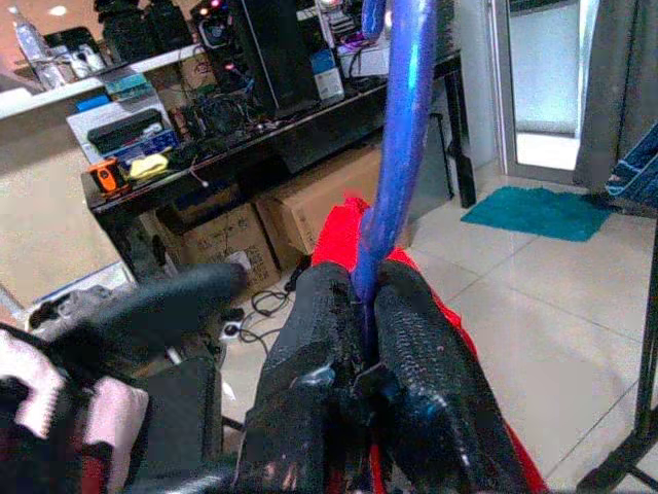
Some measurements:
Q: is the purple stem near 396,154 closer than 0.14m to the camera
1: Yes
2: No
A: 1
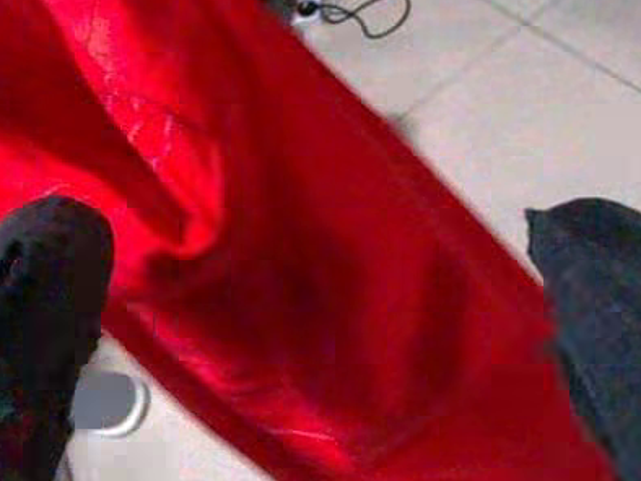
Q: is the spot at 601,213 closer than 0.04m to the camera
1: No
2: Yes
A: 1
